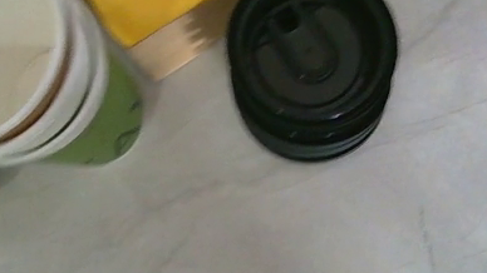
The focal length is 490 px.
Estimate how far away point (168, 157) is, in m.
0.321
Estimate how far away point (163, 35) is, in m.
0.286
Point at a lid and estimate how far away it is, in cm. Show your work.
Pixel: (313, 40)
Opposite edges: (230, 60), (394, 60)
Span in pixels = 394 - 230 = 164 px
True span: about 8.5 cm
Distance = focal length * true span / span in pixels = 490 * 8.5 / 164 = 25.4 cm
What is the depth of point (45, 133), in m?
0.204
